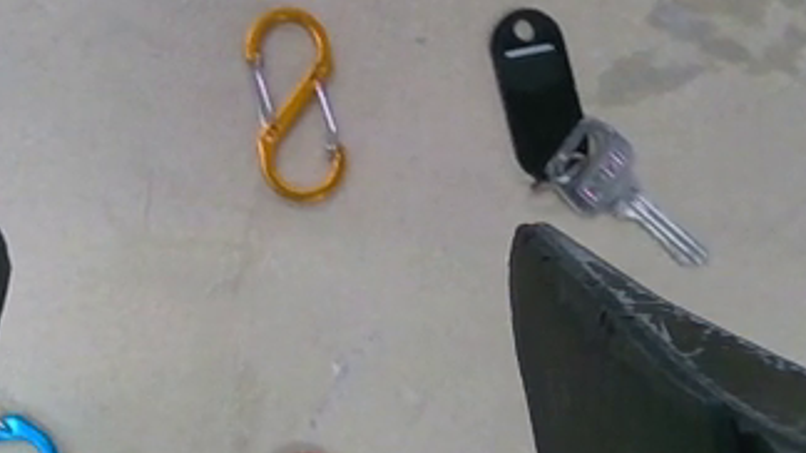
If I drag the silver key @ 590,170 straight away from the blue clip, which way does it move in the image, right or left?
right

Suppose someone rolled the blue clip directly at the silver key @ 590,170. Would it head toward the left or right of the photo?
right

